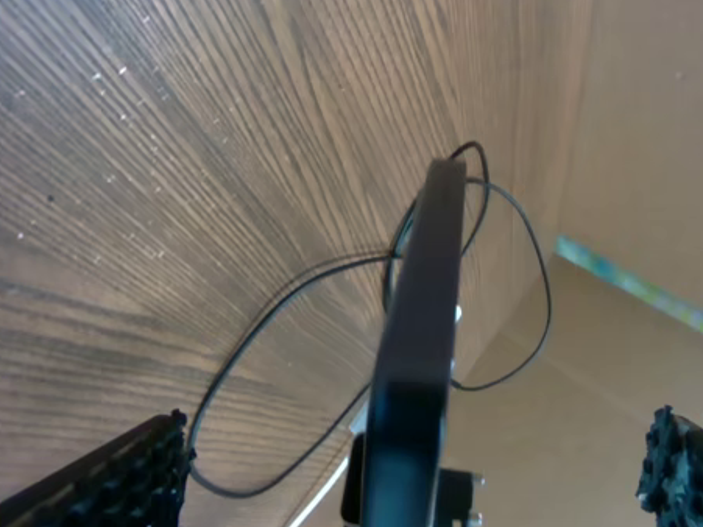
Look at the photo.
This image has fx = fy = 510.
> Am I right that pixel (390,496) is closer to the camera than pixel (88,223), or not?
Yes
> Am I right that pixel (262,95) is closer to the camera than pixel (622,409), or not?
Yes
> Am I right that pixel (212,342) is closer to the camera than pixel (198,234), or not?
No
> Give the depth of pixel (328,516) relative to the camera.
75.2 cm
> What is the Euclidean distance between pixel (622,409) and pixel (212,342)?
82.0 cm
